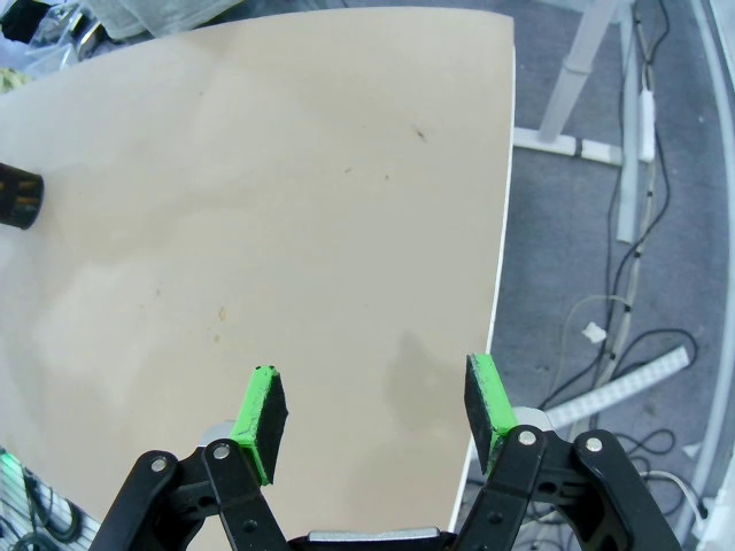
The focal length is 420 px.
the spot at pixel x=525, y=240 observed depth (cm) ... 115.8
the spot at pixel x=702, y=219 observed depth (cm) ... 103.2
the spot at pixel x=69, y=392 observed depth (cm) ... 39.0
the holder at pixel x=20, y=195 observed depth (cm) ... 39.6
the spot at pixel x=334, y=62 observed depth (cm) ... 34.8
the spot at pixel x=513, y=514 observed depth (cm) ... 7.5
